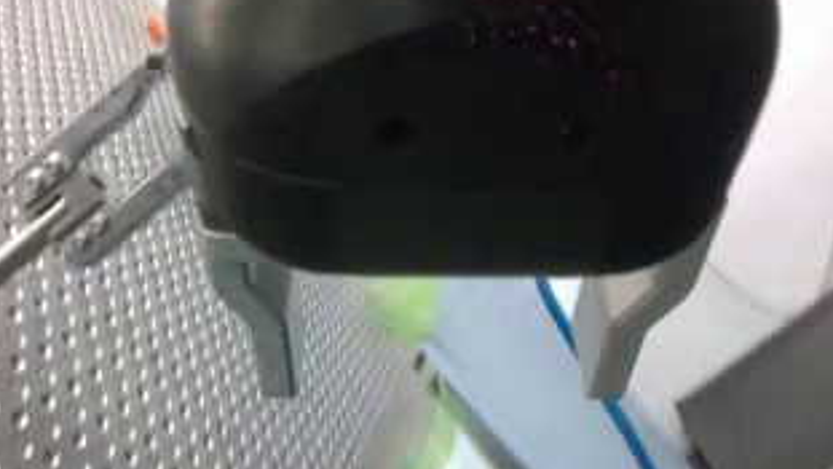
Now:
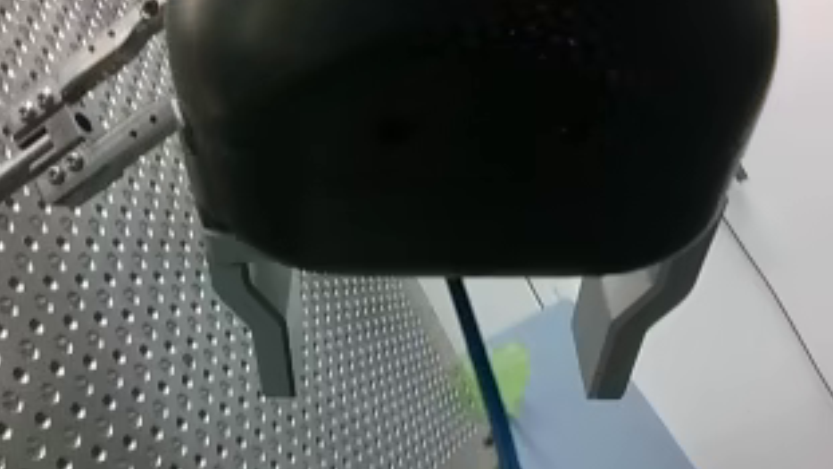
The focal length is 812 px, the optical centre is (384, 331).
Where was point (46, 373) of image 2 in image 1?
[40, 409]
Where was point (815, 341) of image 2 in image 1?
hidden
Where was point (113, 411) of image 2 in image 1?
[108, 430]
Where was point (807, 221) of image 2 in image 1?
hidden
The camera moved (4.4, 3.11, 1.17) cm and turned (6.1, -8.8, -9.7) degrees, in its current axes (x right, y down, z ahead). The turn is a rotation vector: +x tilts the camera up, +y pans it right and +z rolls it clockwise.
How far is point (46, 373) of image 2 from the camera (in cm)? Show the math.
Match in image 1: (40, 409)
Lens distortion: small
With the camera's turn undone = (40, 409) rotated by (-6.1, 8.8, 9.7) degrees = (161, 444)
Shift in x = 161 - 46 = 115 px
Pixels from centre = 161 - 384 = -223 px
Depth = (focal length * move right - pixels from centre * move ahead) / shift = (812 * 4.4 - (-223) * 1.17) / 115 = (3572.8 - (-260.91)) / 115 = 3833.71 / 115 = 33.3 cm
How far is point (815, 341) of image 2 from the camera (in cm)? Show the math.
Match in image 1: hidden, so can't triangulate
Depth: about 132.2 cm
